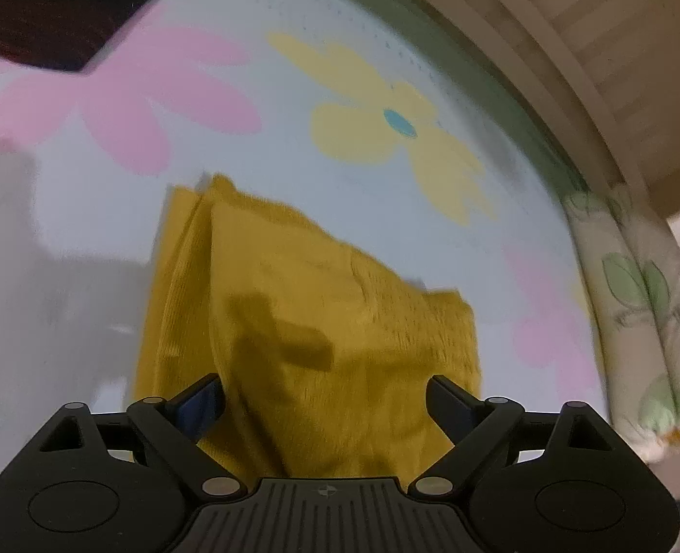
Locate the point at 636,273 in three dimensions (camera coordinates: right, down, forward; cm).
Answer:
(57.9, -1.7, 52.6)

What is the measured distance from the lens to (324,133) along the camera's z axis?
278 mm

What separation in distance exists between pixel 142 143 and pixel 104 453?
176 millimetres

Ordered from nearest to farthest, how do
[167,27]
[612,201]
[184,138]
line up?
[184,138] < [167,27] < [612,201]

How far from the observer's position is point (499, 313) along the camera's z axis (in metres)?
0.331

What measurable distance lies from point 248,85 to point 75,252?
187mm

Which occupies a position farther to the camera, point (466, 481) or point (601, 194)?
point (601, 194)

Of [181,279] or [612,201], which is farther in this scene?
[612,201]

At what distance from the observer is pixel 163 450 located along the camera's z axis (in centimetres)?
6.6

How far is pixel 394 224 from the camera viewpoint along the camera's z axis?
283mm

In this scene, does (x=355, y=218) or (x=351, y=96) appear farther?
(x=351, y=96)

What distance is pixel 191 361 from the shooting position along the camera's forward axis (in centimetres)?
14.0

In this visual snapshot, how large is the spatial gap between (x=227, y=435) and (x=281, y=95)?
0.252m

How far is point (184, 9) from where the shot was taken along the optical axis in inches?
9.55

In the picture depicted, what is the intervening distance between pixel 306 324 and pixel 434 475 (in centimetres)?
11.0

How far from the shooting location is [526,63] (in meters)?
0.721

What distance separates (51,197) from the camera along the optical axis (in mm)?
133

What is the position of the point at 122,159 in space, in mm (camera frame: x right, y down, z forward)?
(-118, -66, 165)

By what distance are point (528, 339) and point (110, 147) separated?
16.02 inches

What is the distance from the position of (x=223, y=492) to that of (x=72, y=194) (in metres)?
0.162

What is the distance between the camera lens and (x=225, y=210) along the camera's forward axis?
6.88 inches

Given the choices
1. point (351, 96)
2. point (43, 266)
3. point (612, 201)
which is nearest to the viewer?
point (43, 266)

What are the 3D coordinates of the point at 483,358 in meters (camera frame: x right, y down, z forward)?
(0.124, 0.068, 0.286)
